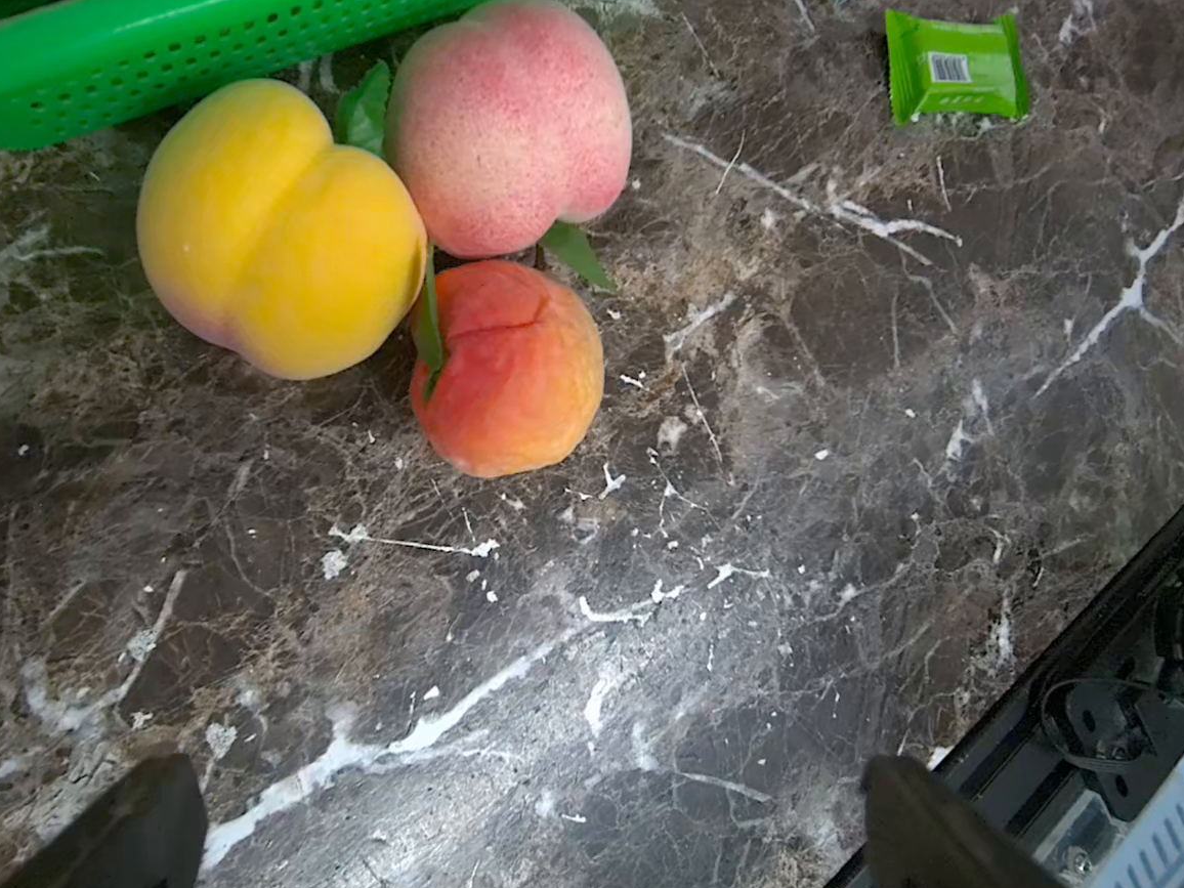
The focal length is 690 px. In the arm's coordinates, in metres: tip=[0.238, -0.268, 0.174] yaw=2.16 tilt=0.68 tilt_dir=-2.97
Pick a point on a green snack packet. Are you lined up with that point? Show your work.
Green snack packet: pixel (955, 65)
Where the gripper would land if lowered vertically: (385, 614)
Error right in the image ≈ 0.276 m
Error up in the image ≈ 0.242 m
Image right, in the arm's axes = (cos(yaw), sin(yaw)) = (cos(2.16), sin(2.16)) = (-0.556, 0.831)
Image up, in the arm's axes = (-sin(yaw), cos(yaw)) = (-0.831, -0.556)
Move = error right × image right + error up × image up = 0.276 × (-0.556, 0.831) + 0.242 × (-0.831, -0.556) = (-0.355, 0.095) m
Goal = tip + move = (0.238, -0.268) + (-0.355, 0.095) = (-0.117, -0.173) m
Distance to move = √((-0.355)² + 0.095²) = 0.367 m
Lined up (within 0.02 m)? 0.367 ≥ 0.02, so no
